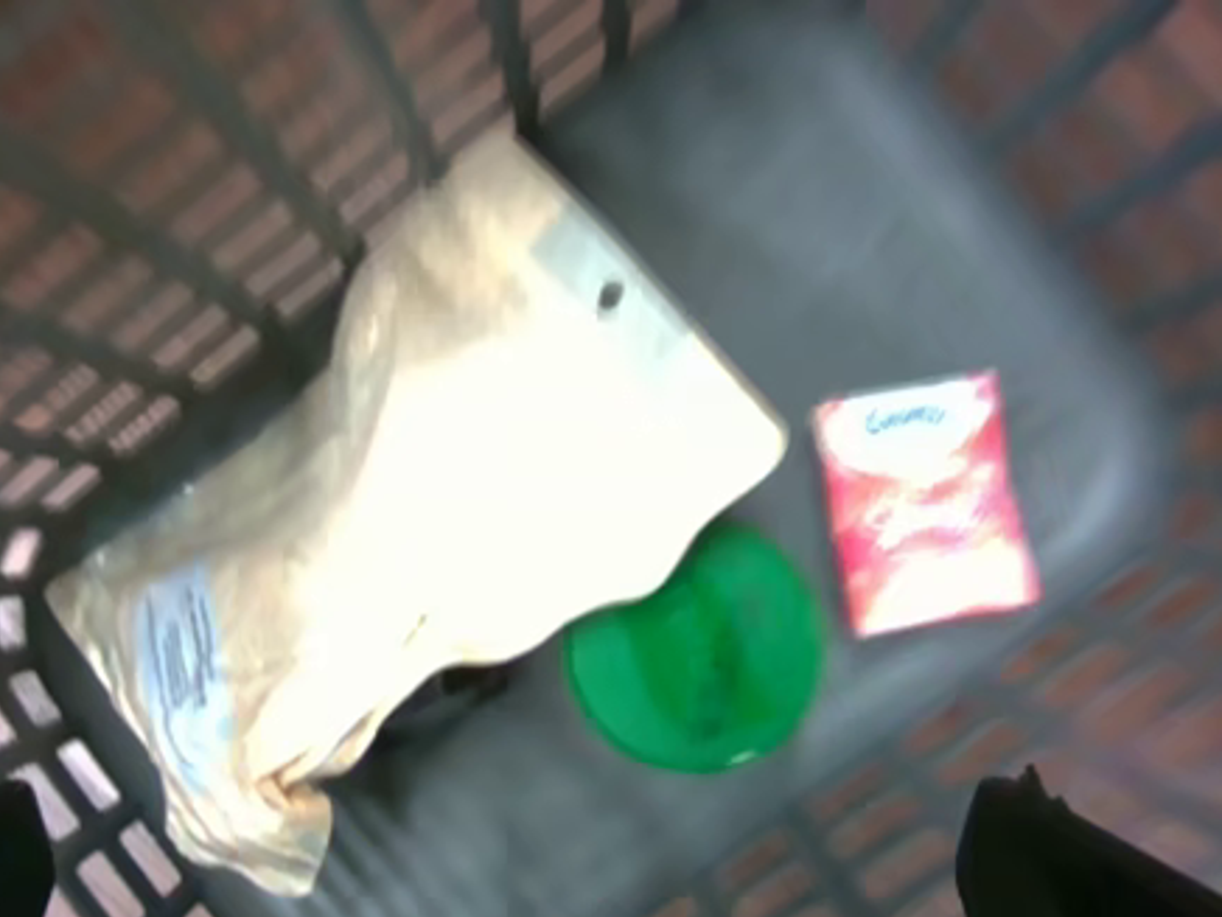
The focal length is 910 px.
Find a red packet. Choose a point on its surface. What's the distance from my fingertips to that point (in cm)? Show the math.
Where the fingertips would meet: pixel (498, 829), depth ≈ 9.5 cm
Red packet: pixel (929, 531), depth ≈ 27.5 cm
Forward = object depth - fingertip depth = 27.5 - 9.5 = 18.0 cm
Right of the fingertips ≈ 12.9 cm
Down from the fingertips ≈ -2.6 cm
Distance = √(forward² + right² + down²) = √(18.0² + 12.9² + (-2.6)²) = 22.3 cm
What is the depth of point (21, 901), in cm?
9.0
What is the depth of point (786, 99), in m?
0.31
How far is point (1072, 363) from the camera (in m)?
0.30
